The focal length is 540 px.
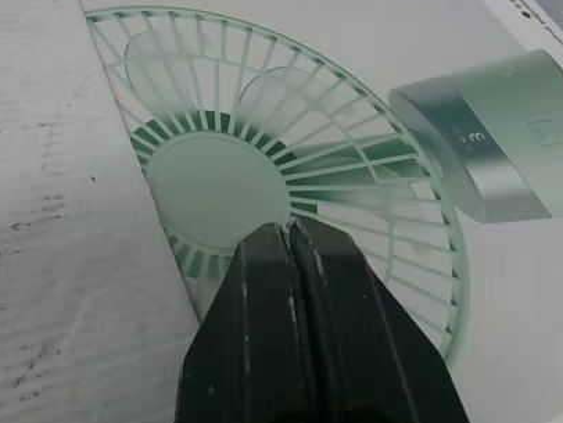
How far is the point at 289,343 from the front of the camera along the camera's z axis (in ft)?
0.213

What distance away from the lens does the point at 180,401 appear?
61 millimetres

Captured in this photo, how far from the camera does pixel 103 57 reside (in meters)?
0.119

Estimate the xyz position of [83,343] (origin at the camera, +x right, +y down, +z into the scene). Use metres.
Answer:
(-0.030, 0.020, 0.081)

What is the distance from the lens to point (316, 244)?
8.1 centimetres

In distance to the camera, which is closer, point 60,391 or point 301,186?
point 60,391

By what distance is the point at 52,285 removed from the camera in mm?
85

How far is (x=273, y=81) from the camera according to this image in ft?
0.439

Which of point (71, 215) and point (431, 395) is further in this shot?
point (71, 215)

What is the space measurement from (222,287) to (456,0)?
0.164 m

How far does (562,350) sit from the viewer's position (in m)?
0.120

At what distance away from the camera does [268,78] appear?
0.134 meters

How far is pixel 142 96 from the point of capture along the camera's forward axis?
4.64 inches

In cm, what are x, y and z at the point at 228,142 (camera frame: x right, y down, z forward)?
(-1.2, -1.6, 12.2)

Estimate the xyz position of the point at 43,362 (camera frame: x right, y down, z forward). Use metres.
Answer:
(-0.035, 0.022, 0.078)

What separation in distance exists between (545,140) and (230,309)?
0.123m

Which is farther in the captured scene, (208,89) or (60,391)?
(208,89)

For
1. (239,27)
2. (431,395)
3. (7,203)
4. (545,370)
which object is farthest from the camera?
(239,27)

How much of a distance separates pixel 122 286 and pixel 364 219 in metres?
0.055

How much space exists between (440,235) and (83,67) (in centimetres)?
8.6

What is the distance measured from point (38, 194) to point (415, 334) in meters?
0.066

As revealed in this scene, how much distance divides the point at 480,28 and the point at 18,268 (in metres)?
0.169

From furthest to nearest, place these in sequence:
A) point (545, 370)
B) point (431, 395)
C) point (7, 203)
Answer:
point (545, 370), point (7, 203), point (431, 395)
